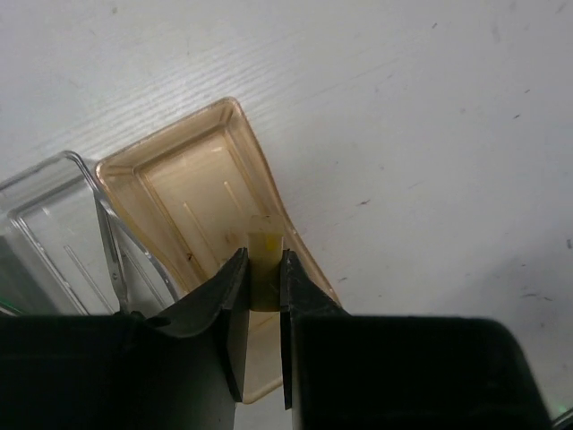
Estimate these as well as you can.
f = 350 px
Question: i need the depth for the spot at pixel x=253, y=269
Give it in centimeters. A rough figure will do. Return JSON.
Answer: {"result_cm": 13}

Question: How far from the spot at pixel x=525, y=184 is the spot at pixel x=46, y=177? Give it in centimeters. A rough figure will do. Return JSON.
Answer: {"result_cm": 37}

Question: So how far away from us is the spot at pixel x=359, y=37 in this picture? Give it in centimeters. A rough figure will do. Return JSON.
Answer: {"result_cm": 25}

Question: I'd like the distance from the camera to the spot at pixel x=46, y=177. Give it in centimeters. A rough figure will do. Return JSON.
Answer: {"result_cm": 22}

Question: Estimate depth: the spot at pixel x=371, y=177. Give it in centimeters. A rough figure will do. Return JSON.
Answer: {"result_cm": 27}

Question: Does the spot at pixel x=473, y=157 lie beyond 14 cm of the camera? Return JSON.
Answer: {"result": true}

